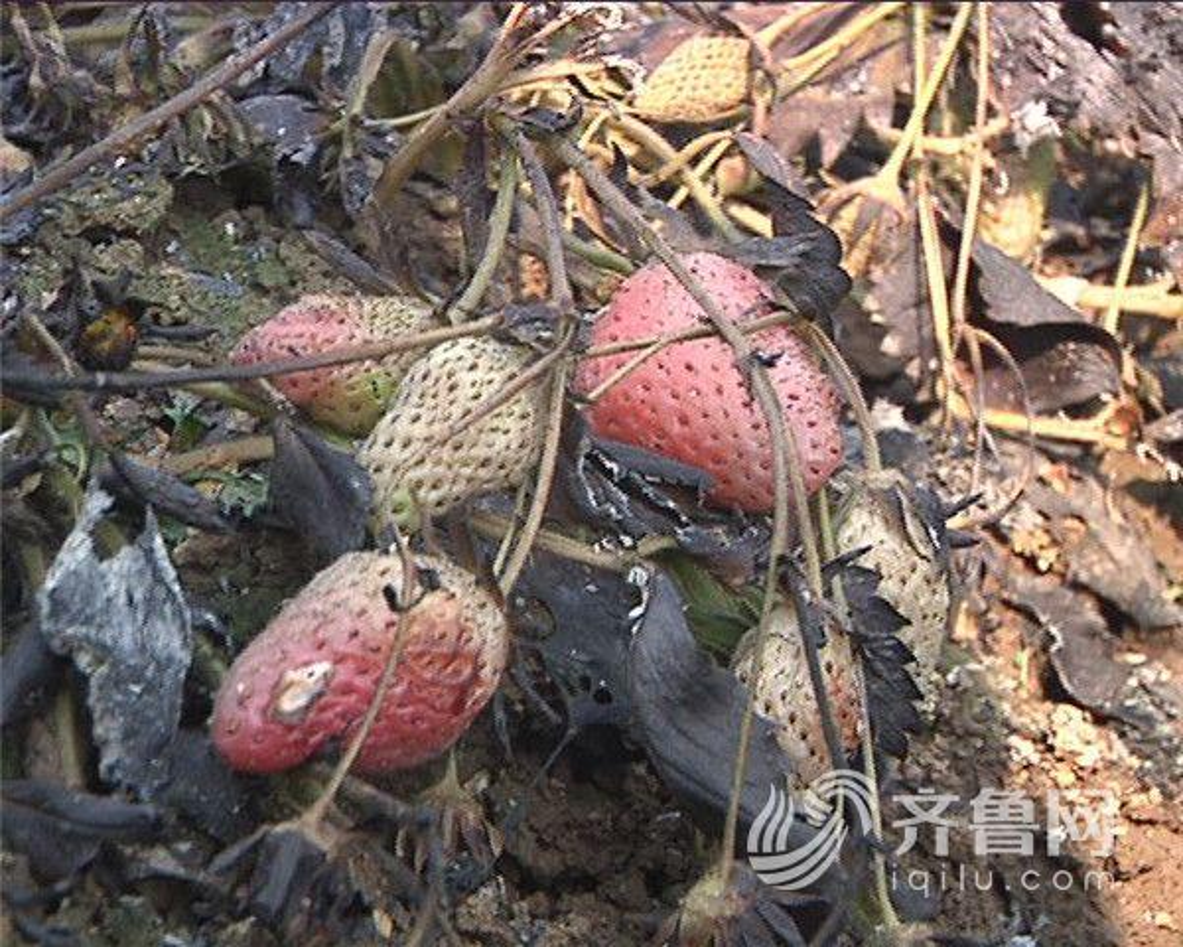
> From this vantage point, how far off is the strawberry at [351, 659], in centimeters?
36.3 centimetres
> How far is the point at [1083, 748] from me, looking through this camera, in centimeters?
50.4 centimetres
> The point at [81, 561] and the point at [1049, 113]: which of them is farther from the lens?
The point at [1049, 113]
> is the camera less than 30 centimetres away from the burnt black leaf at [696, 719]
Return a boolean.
False
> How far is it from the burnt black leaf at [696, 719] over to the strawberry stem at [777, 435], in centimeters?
4.1 centimetres
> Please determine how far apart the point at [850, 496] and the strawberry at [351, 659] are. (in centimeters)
9.9 centimetres
